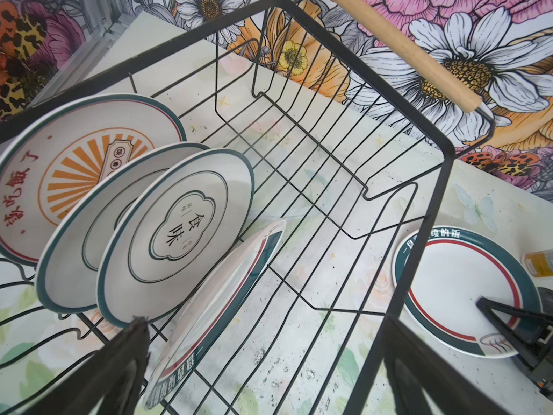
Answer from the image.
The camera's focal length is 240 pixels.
fingers to the orange sunburst seen at [77, 169] how far
Measure in centimeters. Round it. Spell it out.
Twenty centimetres.

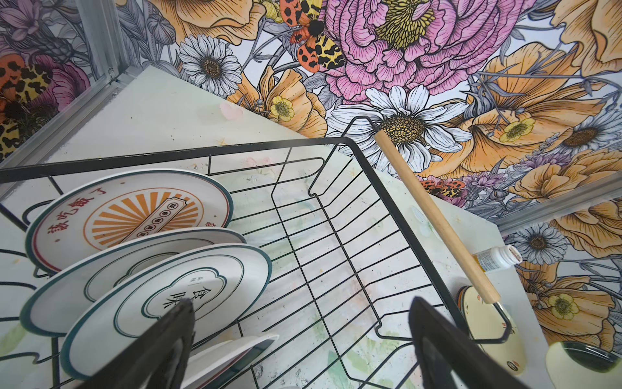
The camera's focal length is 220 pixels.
fingers to the orange sunburst plate seen at [134, 208] how far
Measure in centimeters. Round it. Spell it out.
Twenty-two centimetres.

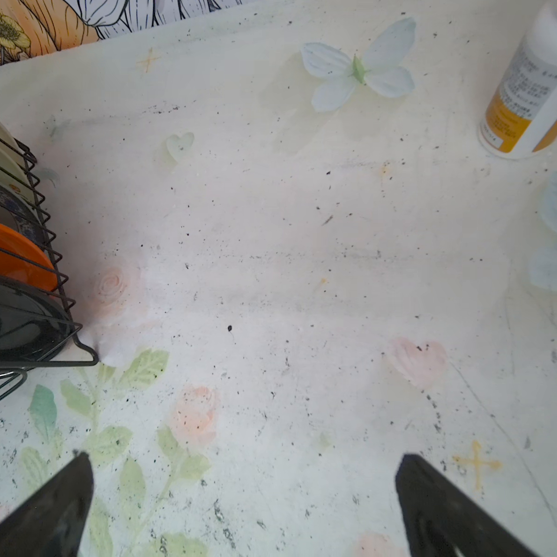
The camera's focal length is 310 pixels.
fingers to the pill bottle how far
Measure in centimeters. Round it. Spell it out.
Twenty-five centimetres.

